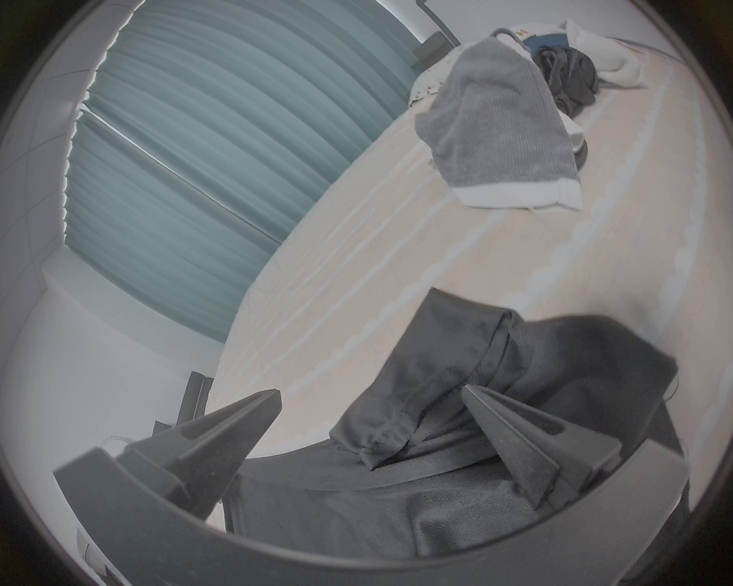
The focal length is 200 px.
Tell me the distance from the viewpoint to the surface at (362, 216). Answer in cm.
The camera is 38.2 cm from the surface at (362, 216).
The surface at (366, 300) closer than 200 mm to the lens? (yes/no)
No
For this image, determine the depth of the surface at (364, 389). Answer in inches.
It's about 6.7 in away.
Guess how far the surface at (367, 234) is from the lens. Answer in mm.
321 mm from the camera.
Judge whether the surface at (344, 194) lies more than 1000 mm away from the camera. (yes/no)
No
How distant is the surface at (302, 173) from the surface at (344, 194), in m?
They're about 0.837 m apart.
